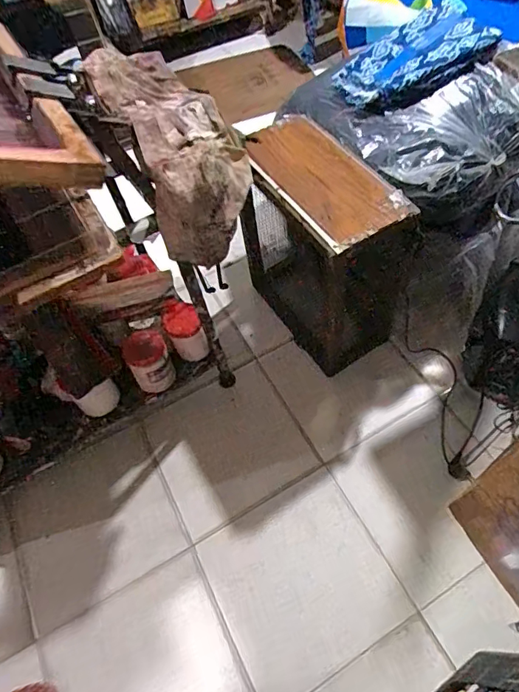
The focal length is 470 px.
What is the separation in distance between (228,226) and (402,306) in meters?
0.735

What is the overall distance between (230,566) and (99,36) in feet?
7.116

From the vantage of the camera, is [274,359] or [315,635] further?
[274,359]

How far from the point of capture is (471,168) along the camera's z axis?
3.692 feet

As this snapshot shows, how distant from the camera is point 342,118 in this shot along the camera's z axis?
1.253 meters

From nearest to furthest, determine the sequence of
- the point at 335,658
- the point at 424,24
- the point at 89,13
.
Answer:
the point at 335,658 < the point at 424,24 < the point at 89,13

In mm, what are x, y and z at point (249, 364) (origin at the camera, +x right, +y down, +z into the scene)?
(-29, 57, 1527)

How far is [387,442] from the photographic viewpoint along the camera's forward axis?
1342 mm

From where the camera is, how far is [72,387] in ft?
4.136

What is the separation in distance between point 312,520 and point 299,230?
871 mm

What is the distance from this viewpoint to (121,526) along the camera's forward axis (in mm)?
1306

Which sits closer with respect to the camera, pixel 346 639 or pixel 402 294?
pixel 346 639

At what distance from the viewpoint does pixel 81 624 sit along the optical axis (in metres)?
1.200

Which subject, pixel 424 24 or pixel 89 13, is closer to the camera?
pixel 424 24

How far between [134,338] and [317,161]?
0.655 m

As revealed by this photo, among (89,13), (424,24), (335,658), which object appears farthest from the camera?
(89,13)

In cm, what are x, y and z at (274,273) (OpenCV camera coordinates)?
(5.6, -25.2, 160.0)

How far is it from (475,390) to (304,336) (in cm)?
54.6

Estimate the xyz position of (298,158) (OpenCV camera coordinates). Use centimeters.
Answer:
(10.2, -48.1, 117.7)

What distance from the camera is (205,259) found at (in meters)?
0.951

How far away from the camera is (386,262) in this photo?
1.416 meters

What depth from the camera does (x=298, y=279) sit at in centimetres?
156.7

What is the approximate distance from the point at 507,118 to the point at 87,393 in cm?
128.7
